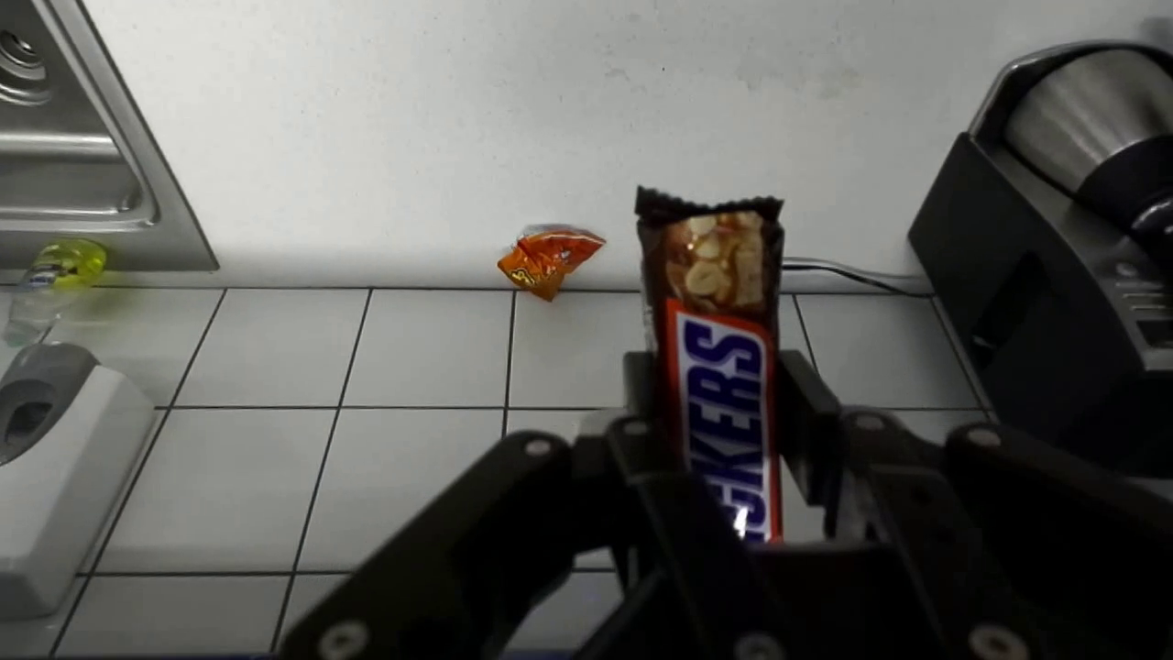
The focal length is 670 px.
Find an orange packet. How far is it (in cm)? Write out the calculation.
Position in the image: (555, 246)
Opposite edges: (517, 285), (573, 227)
Size in pixels = sqrt((573 - 517)^2 + (285 - 227)^2) = 81 px
Real size ≈ 10.9 cm
Distance = focal length * real size / size in pixels = 670 * 10.9 / 81 = 90.2 cm
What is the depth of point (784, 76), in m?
0.720
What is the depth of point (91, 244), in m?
0.870
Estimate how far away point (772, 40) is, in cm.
68.9
